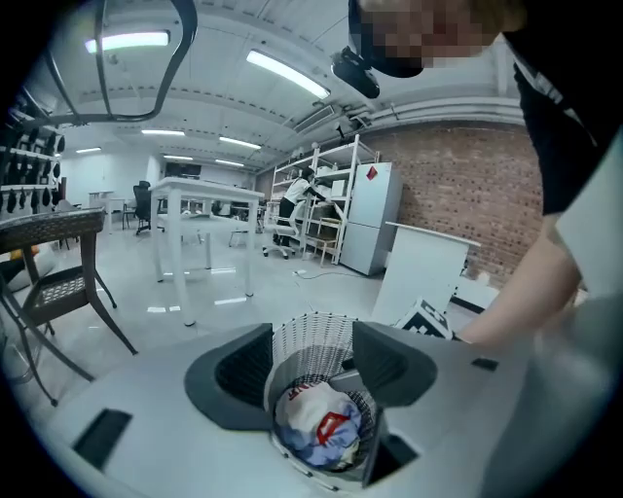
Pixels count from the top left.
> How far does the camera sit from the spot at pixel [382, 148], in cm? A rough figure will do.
~220 centimeters
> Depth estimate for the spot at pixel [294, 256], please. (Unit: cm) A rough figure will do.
~240 centimeters
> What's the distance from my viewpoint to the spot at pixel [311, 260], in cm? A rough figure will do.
~233 centimeters
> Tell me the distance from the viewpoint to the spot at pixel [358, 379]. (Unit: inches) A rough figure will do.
~7 inches
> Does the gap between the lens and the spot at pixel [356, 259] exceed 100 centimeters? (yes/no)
yes
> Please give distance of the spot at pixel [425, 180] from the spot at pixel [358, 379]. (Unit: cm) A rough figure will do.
~253 centimeters
